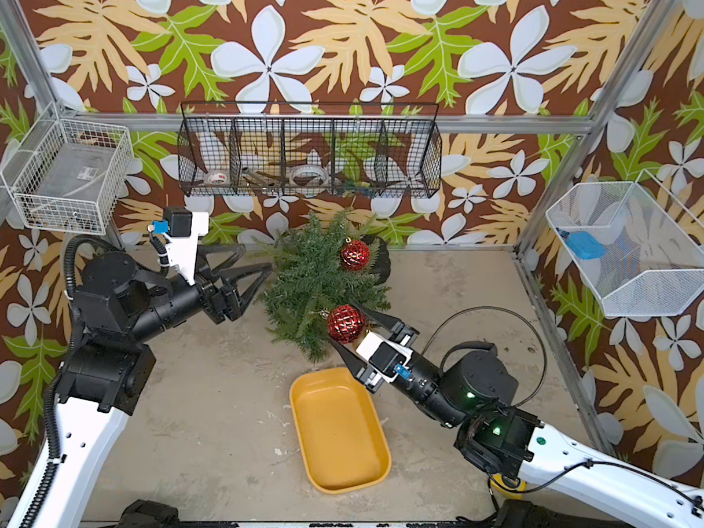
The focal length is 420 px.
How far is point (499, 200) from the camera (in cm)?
113.7
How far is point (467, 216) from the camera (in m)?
1.196
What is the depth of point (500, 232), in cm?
122.7
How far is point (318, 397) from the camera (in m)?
0.938
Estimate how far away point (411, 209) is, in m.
1.171
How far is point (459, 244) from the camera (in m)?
1.269
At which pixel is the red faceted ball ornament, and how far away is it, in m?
(355, 255), 0.725 m
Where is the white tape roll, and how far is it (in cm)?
(305, 173), 100.5 cm
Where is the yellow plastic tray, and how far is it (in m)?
(327, 406), 0.916 m
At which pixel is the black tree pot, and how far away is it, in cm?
(382, 266), 111.0 cm
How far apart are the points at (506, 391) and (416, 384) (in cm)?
10.8
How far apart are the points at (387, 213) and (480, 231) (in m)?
0.294
